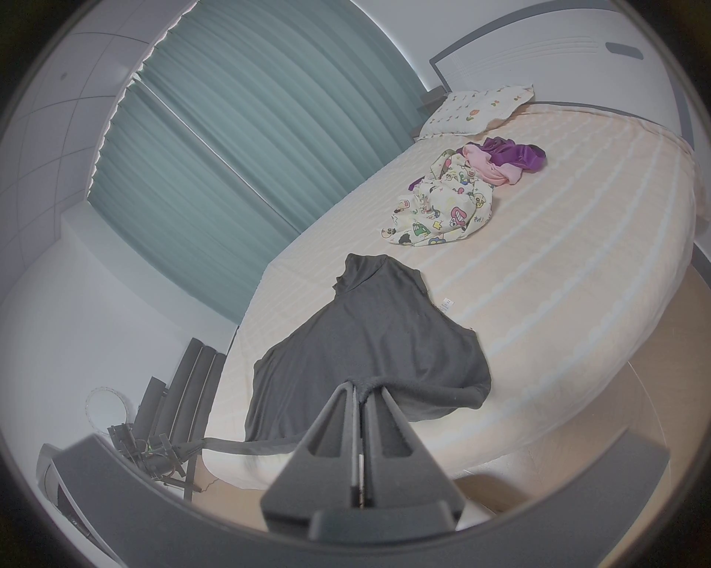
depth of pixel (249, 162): 52.0 inches.
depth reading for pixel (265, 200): 60.6 inches.
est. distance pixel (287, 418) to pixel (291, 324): 12.4 inches.
